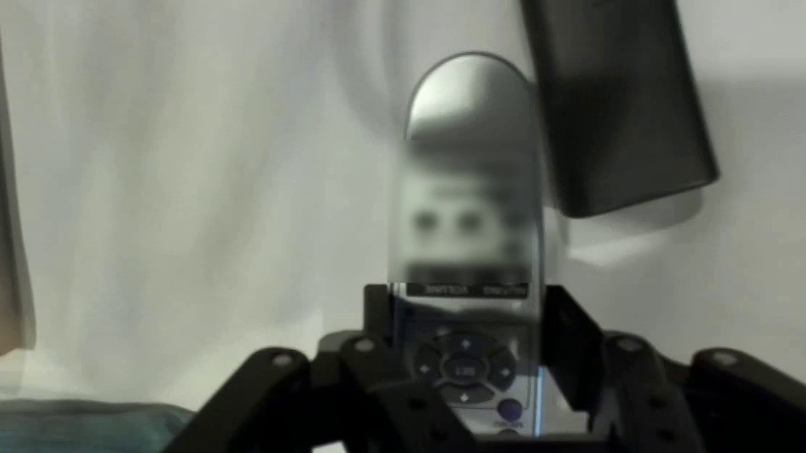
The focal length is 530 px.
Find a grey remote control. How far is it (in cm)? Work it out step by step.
Position in the image: (467, 214)
Edges: (390, 243), (541, 243)
Apparent size = 541 - 390 = 151 px
Actual size: about 4.3 cm
Distance = focal length * actual size / apparent size = 530 * 4.3 / 151 = 15.1 cm
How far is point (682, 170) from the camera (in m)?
0.18
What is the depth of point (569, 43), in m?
0.18
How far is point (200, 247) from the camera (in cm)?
23.0
